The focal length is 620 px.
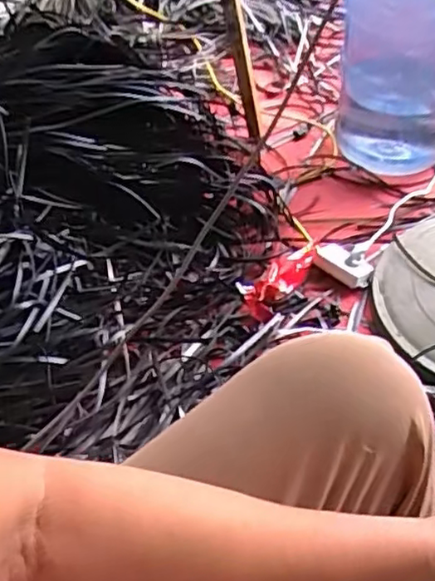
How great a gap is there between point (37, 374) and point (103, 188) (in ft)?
1.367

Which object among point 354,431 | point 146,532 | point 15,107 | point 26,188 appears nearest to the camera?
point 146,532

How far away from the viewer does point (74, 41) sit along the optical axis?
1.419 metres

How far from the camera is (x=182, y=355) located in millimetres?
986

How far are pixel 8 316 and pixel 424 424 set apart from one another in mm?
779

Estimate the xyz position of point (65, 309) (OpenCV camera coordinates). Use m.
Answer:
(-0.255, 0.036, 1.086)

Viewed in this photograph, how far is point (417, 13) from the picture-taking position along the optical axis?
49.27 inches

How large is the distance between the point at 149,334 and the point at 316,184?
541mm

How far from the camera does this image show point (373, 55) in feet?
4.574

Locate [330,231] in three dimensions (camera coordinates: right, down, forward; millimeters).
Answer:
(227, -115, 1252)

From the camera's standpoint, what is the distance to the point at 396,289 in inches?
42.76

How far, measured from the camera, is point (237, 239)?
1.237m

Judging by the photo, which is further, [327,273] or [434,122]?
[434,122]

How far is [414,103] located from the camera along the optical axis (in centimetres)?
129.5

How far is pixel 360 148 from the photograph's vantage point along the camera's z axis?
1482mm

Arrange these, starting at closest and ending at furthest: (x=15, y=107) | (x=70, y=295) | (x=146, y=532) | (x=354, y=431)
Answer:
(x=146, y=532) < (x=354, y=431) < (x=70, y=295) < (x=15, y=107)

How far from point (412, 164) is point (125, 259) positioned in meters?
0.650

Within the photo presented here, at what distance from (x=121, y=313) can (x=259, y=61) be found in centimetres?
97.9

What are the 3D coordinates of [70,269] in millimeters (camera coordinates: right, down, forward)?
(-251, -31, 1120)

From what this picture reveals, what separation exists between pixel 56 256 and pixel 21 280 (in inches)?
3.34

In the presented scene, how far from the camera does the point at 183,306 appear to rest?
107.9 cm

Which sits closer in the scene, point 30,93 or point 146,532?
point 146,532

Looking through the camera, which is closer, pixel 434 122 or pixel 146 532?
pixel 146 532
